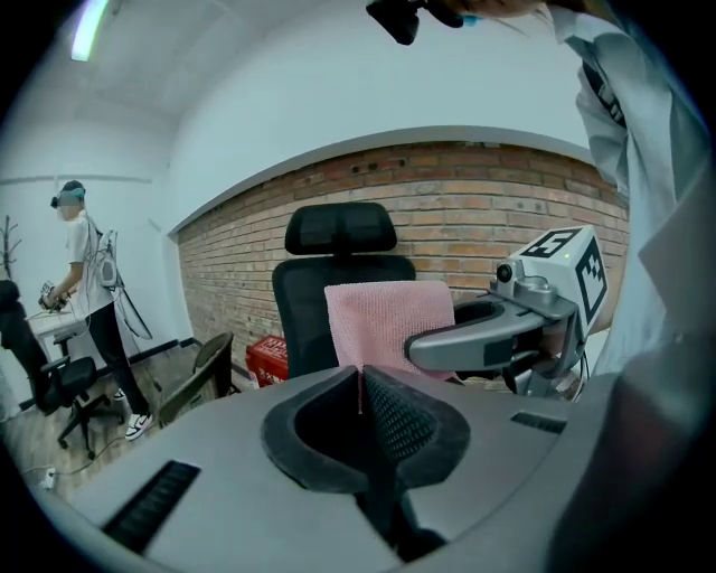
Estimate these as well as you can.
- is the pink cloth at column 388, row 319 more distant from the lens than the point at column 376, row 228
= No
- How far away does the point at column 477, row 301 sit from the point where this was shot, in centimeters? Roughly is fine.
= 15
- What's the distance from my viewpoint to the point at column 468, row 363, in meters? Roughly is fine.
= 0.10
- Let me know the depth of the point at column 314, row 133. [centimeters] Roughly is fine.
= 54
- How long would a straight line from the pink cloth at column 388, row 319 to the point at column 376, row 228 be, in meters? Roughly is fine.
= 0.46
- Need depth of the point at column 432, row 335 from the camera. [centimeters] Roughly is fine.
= 12
